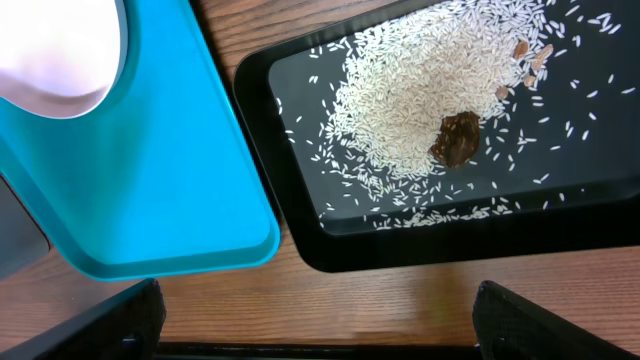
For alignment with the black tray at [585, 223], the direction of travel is right.
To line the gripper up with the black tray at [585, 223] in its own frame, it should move 7.8 in right and 2.3 in down.
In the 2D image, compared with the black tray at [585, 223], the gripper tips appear lower.
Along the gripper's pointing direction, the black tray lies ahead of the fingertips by 5.2 in.
